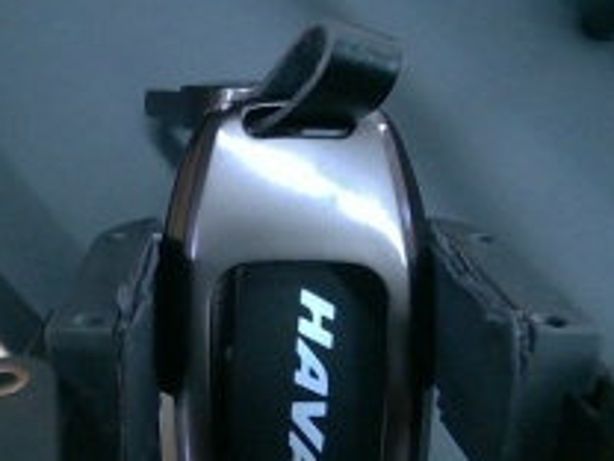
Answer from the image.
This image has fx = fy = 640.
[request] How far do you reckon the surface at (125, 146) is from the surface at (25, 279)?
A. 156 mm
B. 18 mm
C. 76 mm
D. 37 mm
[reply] D
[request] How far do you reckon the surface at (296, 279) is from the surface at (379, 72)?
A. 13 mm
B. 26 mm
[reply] B
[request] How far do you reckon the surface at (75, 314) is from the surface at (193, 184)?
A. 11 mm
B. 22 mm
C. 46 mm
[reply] B
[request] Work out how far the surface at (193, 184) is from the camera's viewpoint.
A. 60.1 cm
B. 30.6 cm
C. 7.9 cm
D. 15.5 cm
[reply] C
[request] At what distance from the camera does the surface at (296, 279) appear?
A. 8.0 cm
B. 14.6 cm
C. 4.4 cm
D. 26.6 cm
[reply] A
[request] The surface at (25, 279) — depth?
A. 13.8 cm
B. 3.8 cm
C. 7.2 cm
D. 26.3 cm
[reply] A
